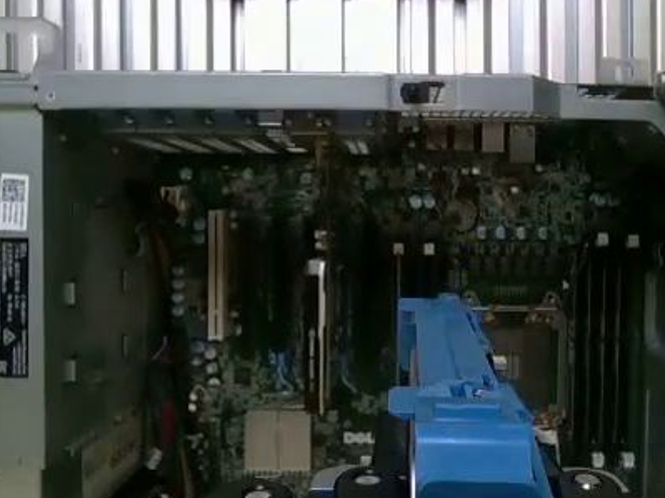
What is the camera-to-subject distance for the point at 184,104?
0.30 metres

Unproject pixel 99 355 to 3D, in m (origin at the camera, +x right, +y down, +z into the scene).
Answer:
(-0.127, 0.058, 0.375)

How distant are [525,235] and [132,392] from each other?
0.27 meters

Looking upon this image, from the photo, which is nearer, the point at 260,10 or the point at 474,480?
the point at 474,480

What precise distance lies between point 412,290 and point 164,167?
185 mm

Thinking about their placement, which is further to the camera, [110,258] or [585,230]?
[585,230]

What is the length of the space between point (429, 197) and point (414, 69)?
96mm

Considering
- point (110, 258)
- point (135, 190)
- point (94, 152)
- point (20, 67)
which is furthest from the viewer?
point (135, 190)

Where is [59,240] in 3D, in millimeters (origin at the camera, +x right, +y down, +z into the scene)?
(-130, -4, 330)

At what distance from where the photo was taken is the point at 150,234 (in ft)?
1.43

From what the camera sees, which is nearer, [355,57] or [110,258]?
[110,258]

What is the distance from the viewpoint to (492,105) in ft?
0.96

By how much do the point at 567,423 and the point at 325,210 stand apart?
22.3 cm

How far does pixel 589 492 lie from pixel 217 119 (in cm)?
27.2

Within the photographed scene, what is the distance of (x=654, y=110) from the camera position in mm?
302

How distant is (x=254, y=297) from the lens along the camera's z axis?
1.498 feet

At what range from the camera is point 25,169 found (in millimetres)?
314

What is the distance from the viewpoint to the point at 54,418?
328 millimetres

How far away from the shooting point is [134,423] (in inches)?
16.79

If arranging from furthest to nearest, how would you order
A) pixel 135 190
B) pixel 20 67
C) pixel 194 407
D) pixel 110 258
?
pixel 194 407 > pixel 135 190 > pixel 110 258 > pixel 20 67

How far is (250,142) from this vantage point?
38.4 cm

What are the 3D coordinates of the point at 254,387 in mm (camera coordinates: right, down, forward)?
(-53, 94, 460)

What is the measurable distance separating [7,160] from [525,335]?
323 mm
